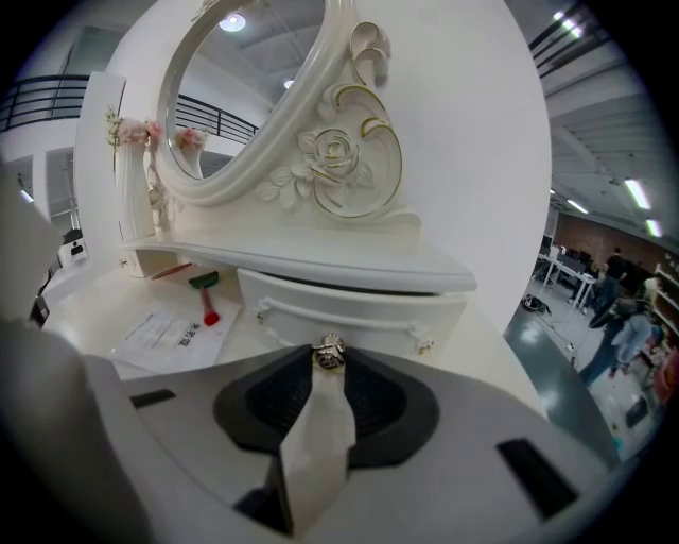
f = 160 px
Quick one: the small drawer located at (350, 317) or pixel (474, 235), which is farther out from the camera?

pixel (474, 235)

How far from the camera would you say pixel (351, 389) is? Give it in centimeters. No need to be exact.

9 centimeters

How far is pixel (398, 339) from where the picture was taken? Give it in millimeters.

105 millimeters

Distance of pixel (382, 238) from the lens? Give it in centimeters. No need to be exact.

18 centimeters

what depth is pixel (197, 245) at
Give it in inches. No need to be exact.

6 inches

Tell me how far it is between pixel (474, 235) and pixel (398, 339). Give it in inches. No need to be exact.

8 inches

